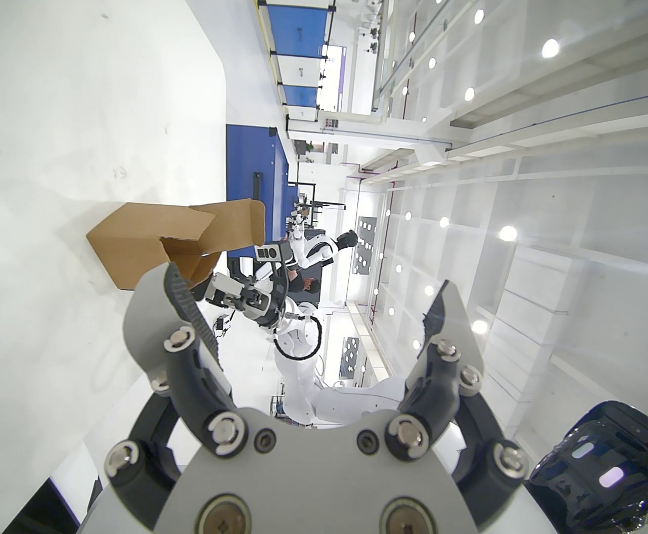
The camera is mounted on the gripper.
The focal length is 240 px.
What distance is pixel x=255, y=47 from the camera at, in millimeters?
~3186 millimeters
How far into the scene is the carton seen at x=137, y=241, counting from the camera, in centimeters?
~25.0 centimeters
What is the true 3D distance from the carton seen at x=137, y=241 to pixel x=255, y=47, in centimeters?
~432.2 centimeters
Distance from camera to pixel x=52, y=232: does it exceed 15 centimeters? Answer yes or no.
yes
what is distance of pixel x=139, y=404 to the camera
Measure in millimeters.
~1390 millimeters
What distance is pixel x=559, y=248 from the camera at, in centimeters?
~368.5 centimeters
